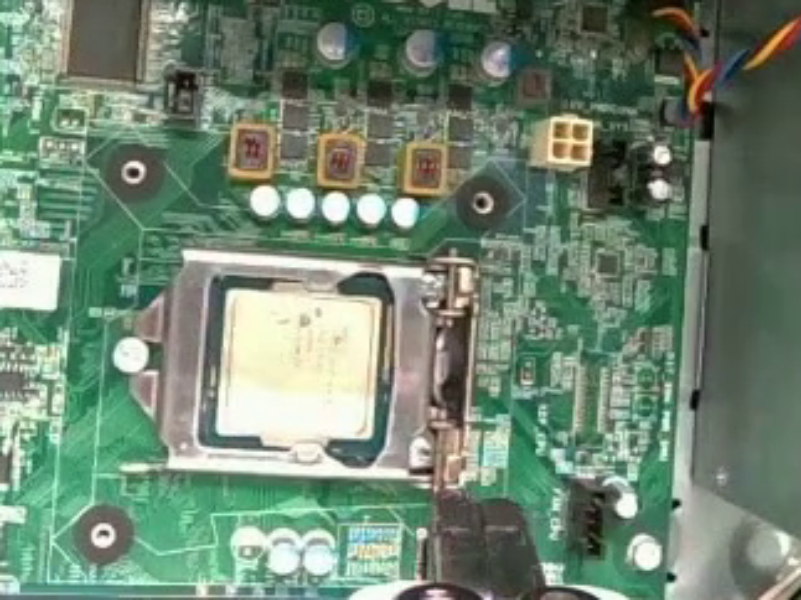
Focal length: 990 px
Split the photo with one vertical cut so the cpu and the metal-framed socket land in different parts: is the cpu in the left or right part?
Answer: right
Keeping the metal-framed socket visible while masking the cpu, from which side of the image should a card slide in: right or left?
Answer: right
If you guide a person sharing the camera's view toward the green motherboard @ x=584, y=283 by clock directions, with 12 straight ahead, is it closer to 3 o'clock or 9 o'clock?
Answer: 3 o'clock
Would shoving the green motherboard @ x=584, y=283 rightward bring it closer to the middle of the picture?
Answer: no
